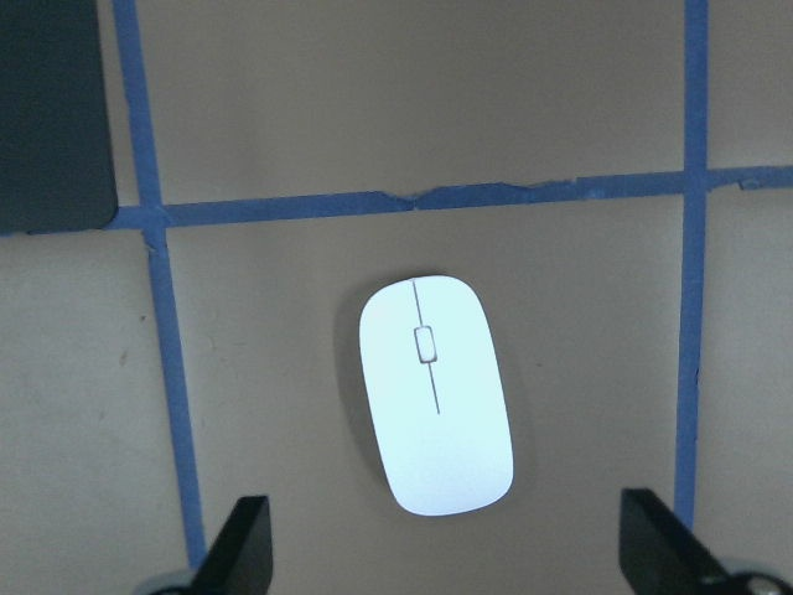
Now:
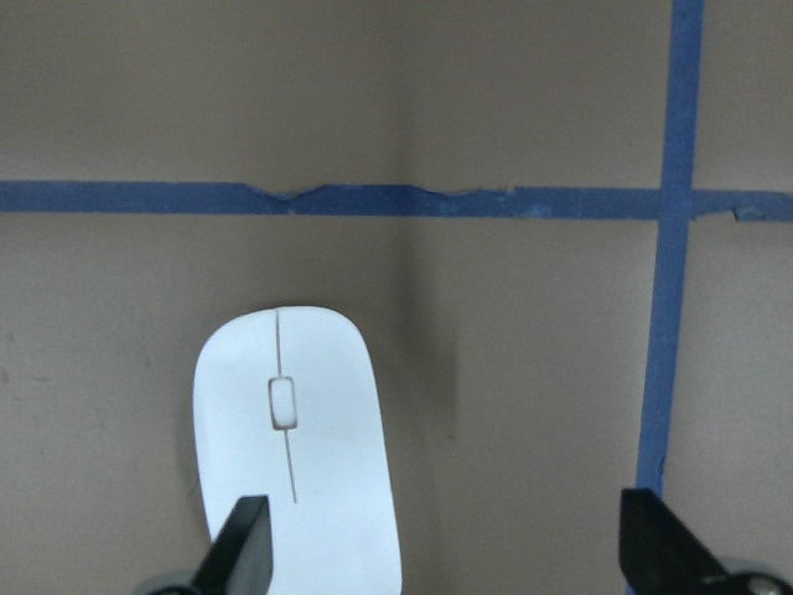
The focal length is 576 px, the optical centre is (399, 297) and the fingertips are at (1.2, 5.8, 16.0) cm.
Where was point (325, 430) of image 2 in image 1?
[456, 362]
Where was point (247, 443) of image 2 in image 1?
[402, 372]
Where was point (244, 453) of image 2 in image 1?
[401, 380]
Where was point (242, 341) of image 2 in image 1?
[391, 303]
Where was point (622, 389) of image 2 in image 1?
[664, 321]
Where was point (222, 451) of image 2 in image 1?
[385, 381]
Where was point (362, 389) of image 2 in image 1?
[480, 332]
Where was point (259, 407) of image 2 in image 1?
[409, 348]
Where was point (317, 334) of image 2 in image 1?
[444, 294]
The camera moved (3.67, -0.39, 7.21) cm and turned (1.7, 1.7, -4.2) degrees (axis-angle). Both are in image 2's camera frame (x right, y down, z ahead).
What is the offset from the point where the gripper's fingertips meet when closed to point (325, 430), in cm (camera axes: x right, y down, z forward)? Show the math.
Same point in image 1: (456, 362)
Lens distortion: small
With the camera's turn undone = (456, 362) rotated by (-1.7, -1.7, 4.2) degrees = (433, 383)
Shift in x = 433 - 325 = 108 px
Pixels from centre = 433 - 399 = 34 px
Depth = (focal length · move right - pixels from centre · move ahead) / shift = (576 · 3.67 - 34 · 7.21) / 108 = (2113.92 - 245.14) / 108 = 1868.78 / 108 = 17.3 cm
Right of the camera = (x - centre x) · depth / focal length = (325 - 399) · 17.3 / 576 = -2.2 cm
Down from the camera = (y - centre y) · depth / focal length = (430 - 297) · 17.3 / 576 = 4.0 cm
From the fingertips = (right, down, depth) - fingertips = (-2.2, 4.0, 17.3) - (1.2, 5.8, 16.0) = (-3.4, -1.8, 1.3) cm
Is that point where the fingertips would close? maybe
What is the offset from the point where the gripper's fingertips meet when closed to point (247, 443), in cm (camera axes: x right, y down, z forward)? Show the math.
Same point in image 1: (402, 372)
Lens distortion: small
With the camera's turn undone = (402, 372) rotated by (-1.7, -1.7, 4.2) degrees = (379, 389)
Shift in x = 379 - 247 = 132 px
Pixels from centre = 379 - 399 = -20 px
Depth = (focal length · move right - pixels from centre · move ahead) / shift = (576 · 3.67 - (-20) · 7.21) / 132 = (2113.92 - (-144.2)) / 132 = 2258.12 / 132 = 17.1 cm
Right of the camera = (x - centre x) · depth / focal length = (247 - 399) · 17.1 / 576 = -4.5 cm
Down from the camera = (y - centre y) · depth / focal length = (443 - 297) · 17.1 / 576 = 4.3 cm
From the fingertips = (right, down, depth) - fingertips = (-4.5, 4.3, 17.1) - (1.2, 5.8, 16.0) = (-5.7, -1.5, 1.1) cm
Is that point where the fingertips would close? no
